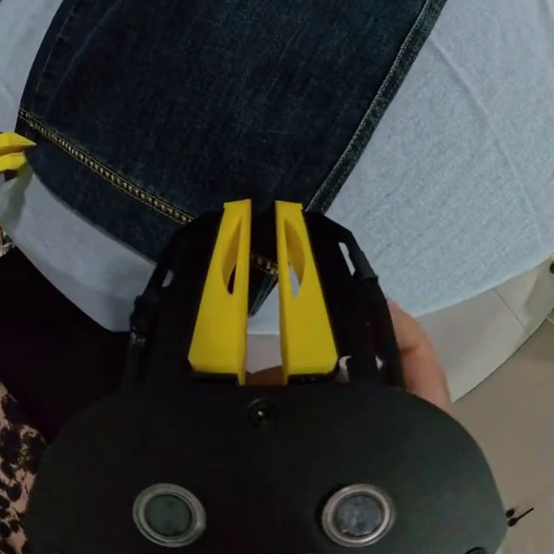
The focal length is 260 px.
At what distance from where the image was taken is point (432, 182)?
14.9cm

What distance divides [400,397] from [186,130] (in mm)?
169

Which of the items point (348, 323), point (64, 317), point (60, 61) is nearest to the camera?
point (348, 323)

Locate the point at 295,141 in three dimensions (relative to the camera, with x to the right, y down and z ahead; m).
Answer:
(0.012, -0.080, 0.138)

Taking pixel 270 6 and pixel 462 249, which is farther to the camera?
pixel 462 249

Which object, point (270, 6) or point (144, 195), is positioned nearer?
point (270, 6)

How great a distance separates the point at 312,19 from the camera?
0.101 meters

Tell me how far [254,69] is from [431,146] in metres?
0.125

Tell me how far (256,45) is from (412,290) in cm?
20.4

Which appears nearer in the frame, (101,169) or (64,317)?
(101,169)

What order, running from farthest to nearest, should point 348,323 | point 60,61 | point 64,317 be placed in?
point 64,317, point 60,61, point 348,323

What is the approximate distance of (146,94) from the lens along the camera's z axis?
125 mm

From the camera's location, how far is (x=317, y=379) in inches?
2.63

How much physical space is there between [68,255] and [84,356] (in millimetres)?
108

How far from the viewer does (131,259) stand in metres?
0.188

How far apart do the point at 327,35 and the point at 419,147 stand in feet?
0.303

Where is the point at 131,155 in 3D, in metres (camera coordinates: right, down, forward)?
(-0.100, -0.079, 0.145)

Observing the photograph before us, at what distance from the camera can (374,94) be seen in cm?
12.3

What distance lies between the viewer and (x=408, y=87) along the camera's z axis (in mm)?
120

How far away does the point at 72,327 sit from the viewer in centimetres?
22.8

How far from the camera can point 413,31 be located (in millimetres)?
99

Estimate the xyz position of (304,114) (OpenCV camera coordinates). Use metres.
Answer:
(0.017, -0.094, 0.130)

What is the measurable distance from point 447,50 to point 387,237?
0.139 meters
